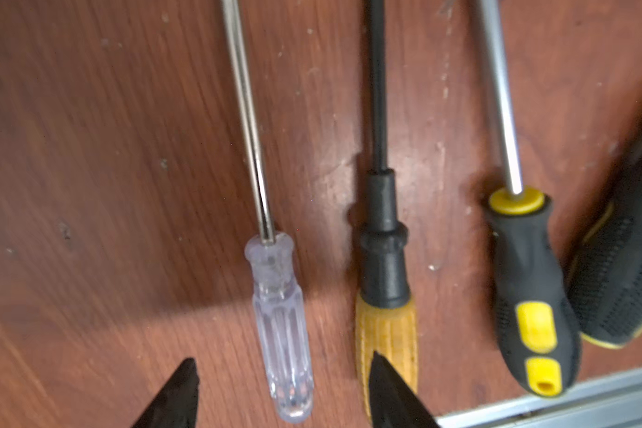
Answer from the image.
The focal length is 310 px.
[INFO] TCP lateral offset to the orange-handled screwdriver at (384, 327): 3.2cm to the right
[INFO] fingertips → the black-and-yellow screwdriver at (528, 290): 8.5cm
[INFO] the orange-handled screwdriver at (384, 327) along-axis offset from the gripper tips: 1.2cm
